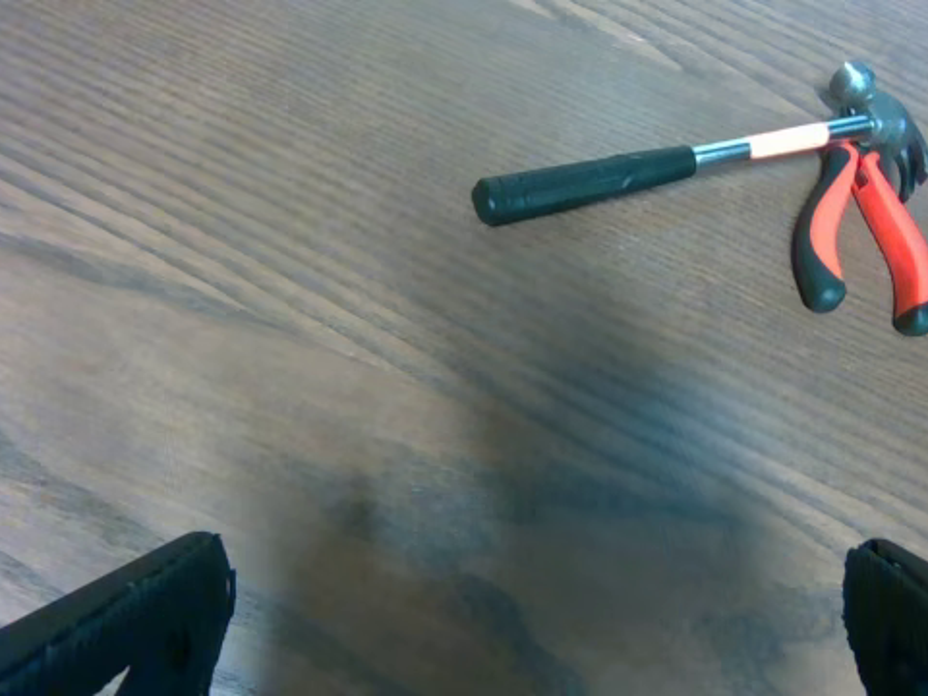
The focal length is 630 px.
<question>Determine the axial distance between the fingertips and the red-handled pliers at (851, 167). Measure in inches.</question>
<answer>7.1in</answer>
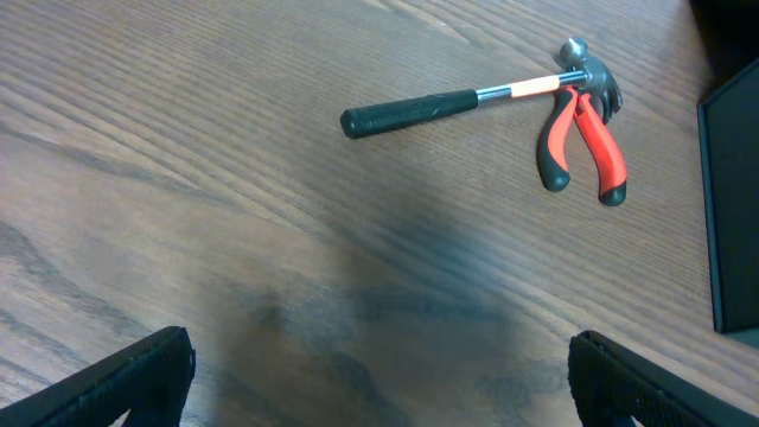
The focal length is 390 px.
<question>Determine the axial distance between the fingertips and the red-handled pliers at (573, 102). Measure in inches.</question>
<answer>7.1in</answer>
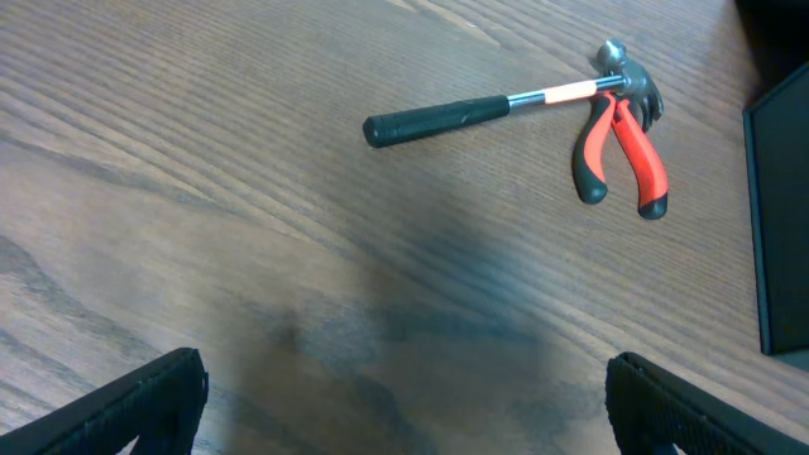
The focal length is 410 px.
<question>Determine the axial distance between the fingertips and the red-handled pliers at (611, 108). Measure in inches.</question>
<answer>7.2in</answer>
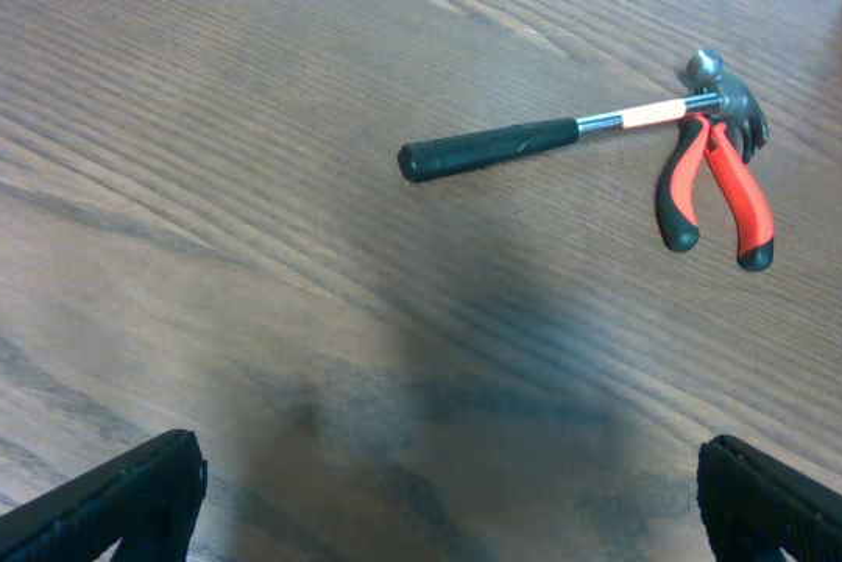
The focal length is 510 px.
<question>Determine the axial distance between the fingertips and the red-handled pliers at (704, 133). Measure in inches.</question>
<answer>7.2in</answer>
